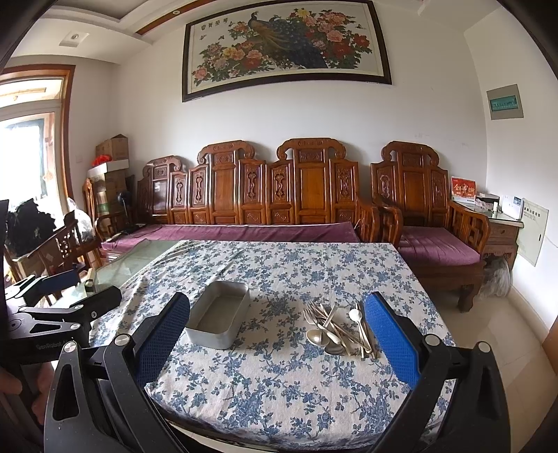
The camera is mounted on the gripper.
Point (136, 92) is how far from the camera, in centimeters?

It's 159.0 centimeters away.

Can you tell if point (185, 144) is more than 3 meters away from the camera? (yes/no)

no

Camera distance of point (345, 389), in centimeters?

Around 31.2 centimeters.

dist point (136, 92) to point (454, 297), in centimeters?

About 345.7 centimeters, straight-line.

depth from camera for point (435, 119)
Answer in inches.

The depth is 48.1 inches.

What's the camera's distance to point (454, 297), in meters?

It's roughly 1.041 meters from the lens.

